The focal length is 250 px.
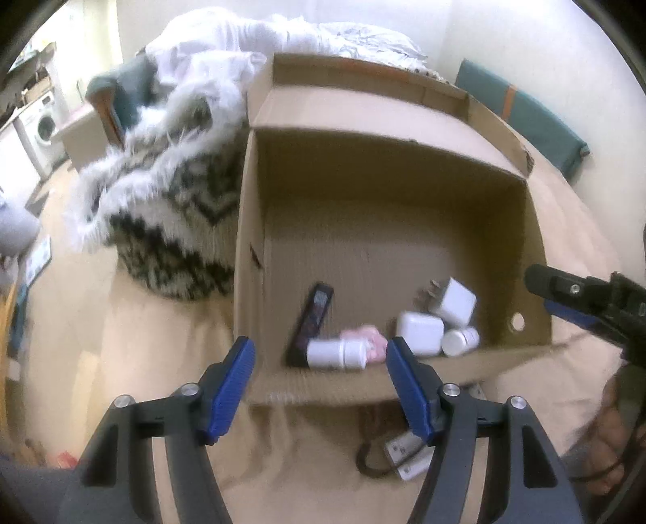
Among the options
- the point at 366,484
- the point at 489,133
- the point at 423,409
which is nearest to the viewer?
the point at 423,409

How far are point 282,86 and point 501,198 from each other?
0.30 m

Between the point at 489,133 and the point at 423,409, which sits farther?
the point at 489,133

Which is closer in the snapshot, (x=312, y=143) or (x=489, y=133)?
(x=312, y=143)

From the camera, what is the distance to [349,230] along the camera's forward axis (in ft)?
0.86

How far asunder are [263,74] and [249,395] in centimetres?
27.4

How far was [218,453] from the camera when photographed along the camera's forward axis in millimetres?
157

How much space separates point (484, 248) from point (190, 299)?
359mm

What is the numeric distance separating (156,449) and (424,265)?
0.34m

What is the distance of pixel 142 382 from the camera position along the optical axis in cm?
18.0

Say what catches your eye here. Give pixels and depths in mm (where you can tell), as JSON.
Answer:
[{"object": "washing machine", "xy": [41, 124]}, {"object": "fluffy black-and-white blanket", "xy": [169, 201], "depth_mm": 205}, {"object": "black remote", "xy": [311, 322], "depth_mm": 223}, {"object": "tan bedsheet", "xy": [120, 330], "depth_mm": 206}, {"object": "open cardboard box", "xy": [387, 193], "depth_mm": 257}, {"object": "white bottle", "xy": [337, 354], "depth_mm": 197}]

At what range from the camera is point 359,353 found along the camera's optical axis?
198mm

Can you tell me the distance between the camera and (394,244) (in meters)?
0.27

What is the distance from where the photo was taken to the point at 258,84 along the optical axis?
0.587ft

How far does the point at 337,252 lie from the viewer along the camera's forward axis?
256mm

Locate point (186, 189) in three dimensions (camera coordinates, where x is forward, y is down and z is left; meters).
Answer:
(0.201, -0.069, 0.127)

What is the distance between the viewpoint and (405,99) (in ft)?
0.94

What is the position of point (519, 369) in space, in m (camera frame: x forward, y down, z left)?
(0.224, 0.136, -0.256)
